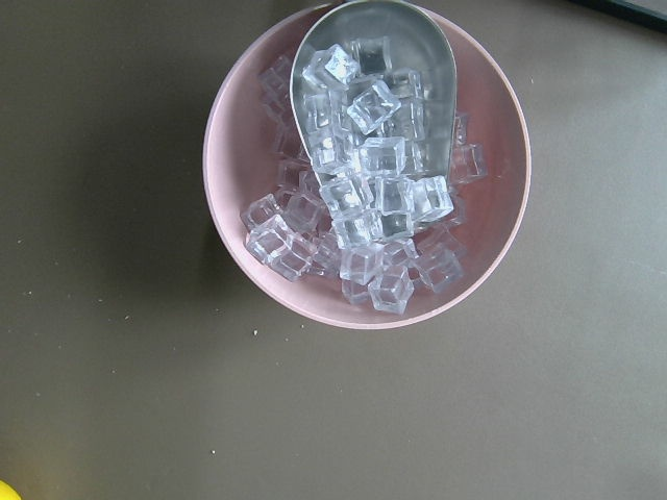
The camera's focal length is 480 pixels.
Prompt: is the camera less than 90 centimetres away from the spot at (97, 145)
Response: yep

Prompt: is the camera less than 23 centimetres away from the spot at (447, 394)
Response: nope

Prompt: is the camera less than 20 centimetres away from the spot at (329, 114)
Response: nope

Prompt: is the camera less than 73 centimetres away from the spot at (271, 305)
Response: yep

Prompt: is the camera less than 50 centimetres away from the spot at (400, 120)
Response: yep

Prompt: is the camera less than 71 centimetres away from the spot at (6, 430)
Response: yep

